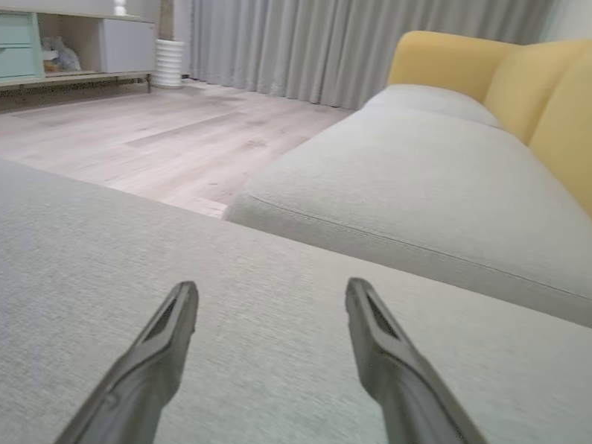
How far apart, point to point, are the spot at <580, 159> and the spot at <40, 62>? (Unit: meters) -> ~2.39 metres
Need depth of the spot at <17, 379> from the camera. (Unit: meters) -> ~0.14 metres
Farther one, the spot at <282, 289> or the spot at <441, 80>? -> the spot at <441, 80>
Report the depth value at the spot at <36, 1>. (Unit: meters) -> ~2.18 metres
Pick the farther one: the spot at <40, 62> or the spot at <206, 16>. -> the spot at <206, 16>
